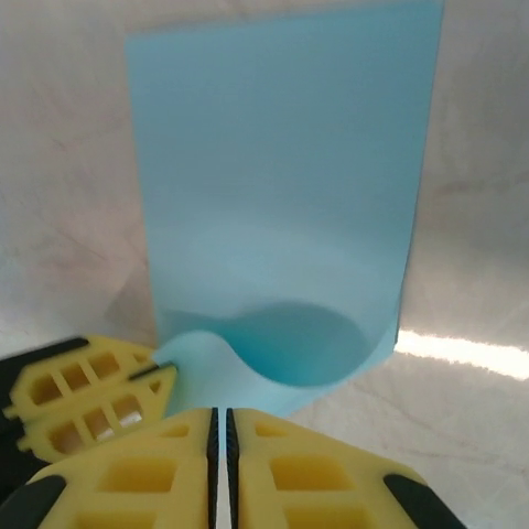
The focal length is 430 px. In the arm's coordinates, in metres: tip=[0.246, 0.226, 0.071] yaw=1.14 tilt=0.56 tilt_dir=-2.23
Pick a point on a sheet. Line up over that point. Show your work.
Sheet: pixel (288, 200)
Going straight down, the gripper lands at: (320, 318)
Gap right in the picture ≈ -0.013 m
Gap up in the picture ≈ 0.038 m
Picture right, in the arm's axes = (cos(yaw), sin(yaw)) = (cos(1.14), sin(1.14)) = (0.418, 0.909)
Picture up, in the arm's axes = (-sin(yaw), cos(yaw)) = (-0.909, 0.418)
Move = gap right × picture right + gap up × picture up = -0.013 × (0.418, 0.909) + 0.038 × (-0.909, 0.418) = (-0.040, 0.004) m
Goal = tip + move = (0.246, 0.226) + (-0.040, 0.004) = (0.206, 0.230) m
Length of the move = √((-0.040)² + 0.004²) = 0.040 m
Lined up before moving (within 0.02 m)? 0.040 ≥ 0.02, so no
